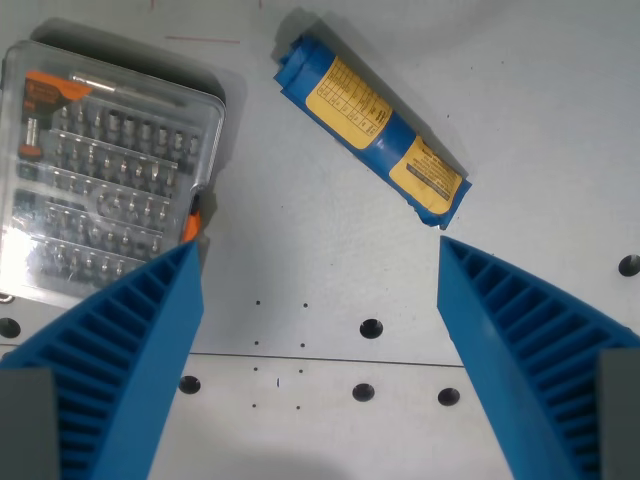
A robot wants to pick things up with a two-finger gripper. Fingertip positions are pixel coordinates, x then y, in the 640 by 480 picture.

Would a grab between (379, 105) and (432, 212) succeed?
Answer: No

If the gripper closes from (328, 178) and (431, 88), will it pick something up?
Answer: Yes

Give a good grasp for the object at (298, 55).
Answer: [[343, 165], [407, 95]]

